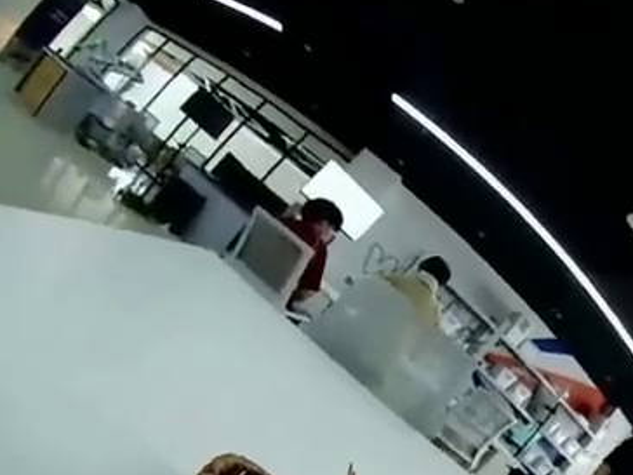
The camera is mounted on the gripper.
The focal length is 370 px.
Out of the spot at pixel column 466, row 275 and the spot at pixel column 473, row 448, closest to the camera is the spot at pixel column 473, row 448.
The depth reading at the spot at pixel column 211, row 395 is 0.32 m.
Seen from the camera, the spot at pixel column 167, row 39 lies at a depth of 4.56 m.
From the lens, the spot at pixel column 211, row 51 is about 4.63 m away.
